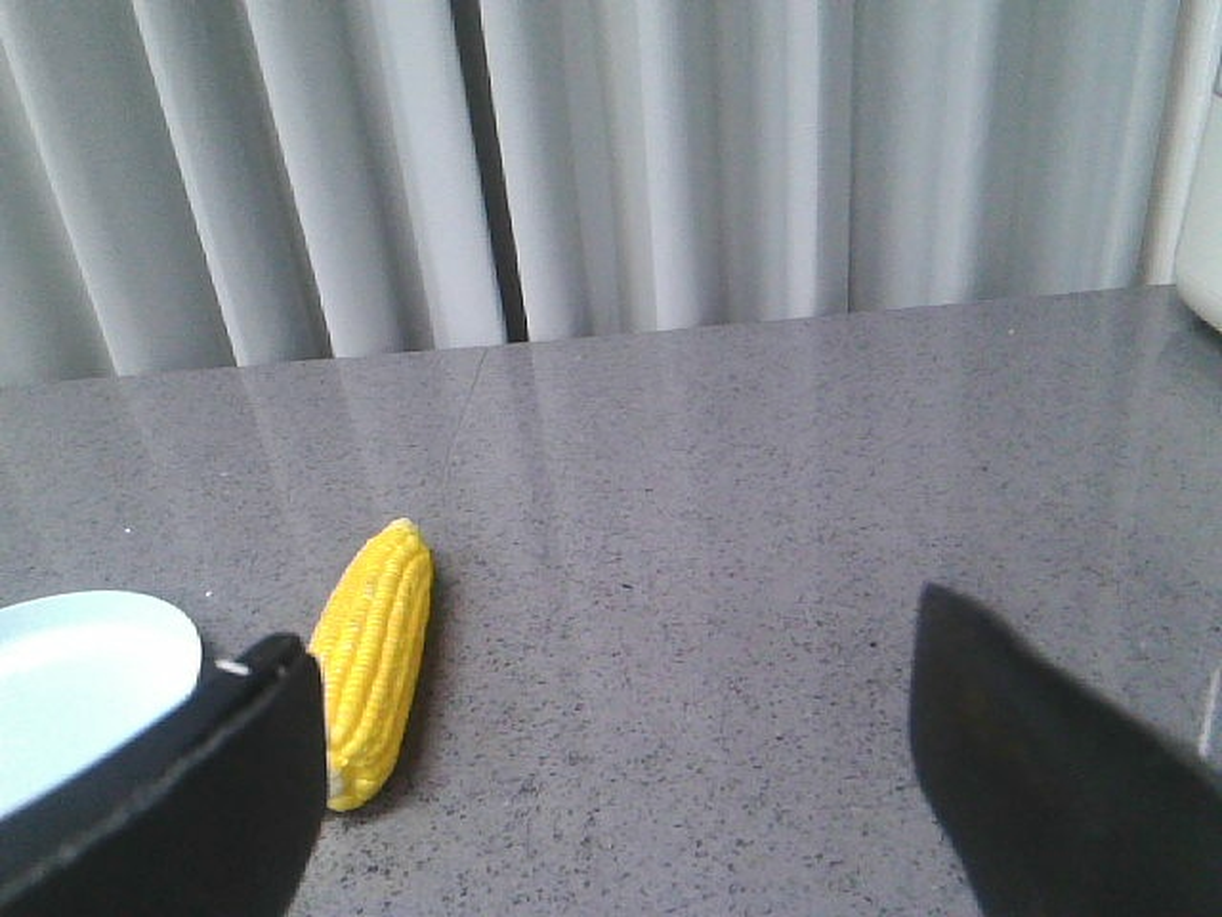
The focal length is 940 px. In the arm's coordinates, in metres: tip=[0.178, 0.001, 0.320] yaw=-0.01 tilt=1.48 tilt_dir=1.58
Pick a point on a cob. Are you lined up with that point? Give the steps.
Cob: pixel (367, 640)
Going straight down, the gripper lands: below the image
Gap right in the image ≈ -0.128 m
Gap up in the image ≈ 0.229 m
Image right, in the arm's axes = (cos(yaw), sin(yaw)) = (cos(-0.01), sin(-0.01)) = (1.000, -0.010)
Image up, in the arm's axes = (-sin(yaw), cos(yaw)) = (0.010, 1.000)
Move = gap right × image right + gap up × image up = -0.128 × (1.000, -0.010) + 0.229 × (0.010, 1.000) = (-0.126, 0.230) m
Target = tip + move = (0.178, 0.001) + (-0.126, 0.230) = (0.052, 0.231) m
Distance to move = √((-0.126)² + 0.230²) = 0.262 m
Lined up (within 0.02 m)? 0.262 ≥ 0.02, so no
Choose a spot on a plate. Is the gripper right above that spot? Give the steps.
Plate: pixel (96, 663)
Going straight down, the gripper lands: below the image
Gap right in the image ≈ -0.287 m
Gap up in the image ≈ 0.280 m
Image right, in the arm's axes = (cos(yaw), sin(yaw)) = (cos(-0.01), sin(-0.01)) = (1.000, -0.010)
Image up, in the arm's axes = (-sin(yaw), cos(yaw)) = (0.010, 1.000)
Move = gap right × image right + gap up × image up = -0.287 × (1.000, -0.010) + 0.280 × (0.010, 1.000) = (-0.284, 0.283) m
Target = tip + move = (0.178, 0.001) + (-0.284, 0.283) = (-0.106, 0.284) m
Distance to move = √((-0.284)² + 0.283²) = 0.401 m
Lined up (within 0.02 m)? 0.401 ≥ 0.02, so no
